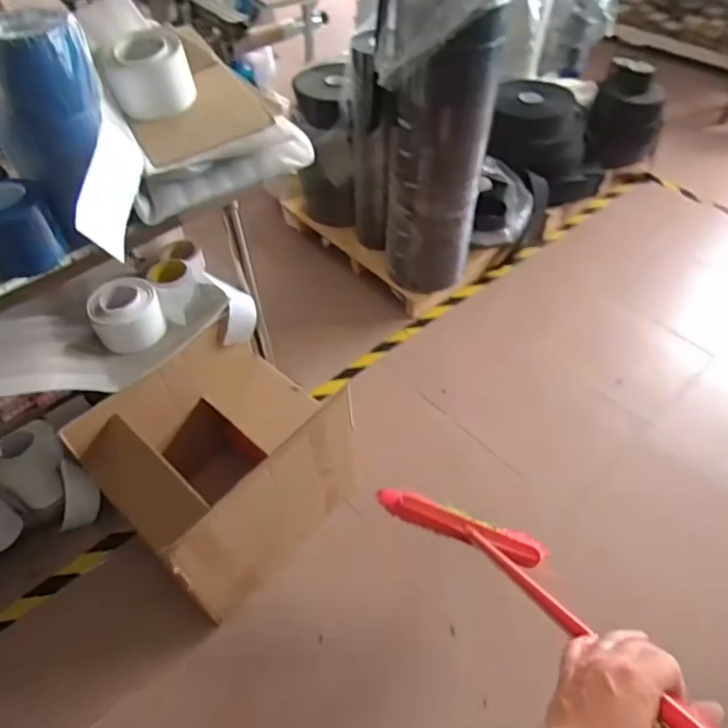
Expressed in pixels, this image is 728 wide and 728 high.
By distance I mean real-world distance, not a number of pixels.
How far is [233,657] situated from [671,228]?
2250mm

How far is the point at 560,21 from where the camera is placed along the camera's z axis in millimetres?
2179

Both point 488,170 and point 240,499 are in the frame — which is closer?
point 240,499

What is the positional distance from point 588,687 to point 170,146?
3.091 feet

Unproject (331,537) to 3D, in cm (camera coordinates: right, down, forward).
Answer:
(-8.1, 43.2, 138.1)

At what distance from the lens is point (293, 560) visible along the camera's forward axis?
137.1 centimetres

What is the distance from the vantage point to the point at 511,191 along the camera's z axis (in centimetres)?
187.8

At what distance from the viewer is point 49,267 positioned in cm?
90.2

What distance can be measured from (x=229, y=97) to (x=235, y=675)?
4.067 feet

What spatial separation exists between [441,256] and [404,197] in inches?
8.97

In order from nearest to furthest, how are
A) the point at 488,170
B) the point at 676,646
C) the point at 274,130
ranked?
the point at 274,130, the point at 676,646, the point at 488,170

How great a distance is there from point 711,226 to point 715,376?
36.13 inches

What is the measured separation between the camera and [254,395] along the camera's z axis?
4.350ft

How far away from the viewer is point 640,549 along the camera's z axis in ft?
5.478

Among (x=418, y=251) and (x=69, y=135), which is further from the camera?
(x=418, y=251)

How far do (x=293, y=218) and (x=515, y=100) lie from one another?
89.8 cm

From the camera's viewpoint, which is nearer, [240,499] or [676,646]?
[240,499]

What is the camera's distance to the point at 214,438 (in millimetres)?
1328

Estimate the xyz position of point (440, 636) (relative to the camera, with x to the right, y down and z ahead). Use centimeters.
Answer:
(17.3, 61.4, 125.3)

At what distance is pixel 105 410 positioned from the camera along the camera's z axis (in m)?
1.127

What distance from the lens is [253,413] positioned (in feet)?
4.355

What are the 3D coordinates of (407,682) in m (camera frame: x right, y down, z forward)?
(0.099, 0.720, 1.257)

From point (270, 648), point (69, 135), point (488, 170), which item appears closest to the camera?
point (69, 135)
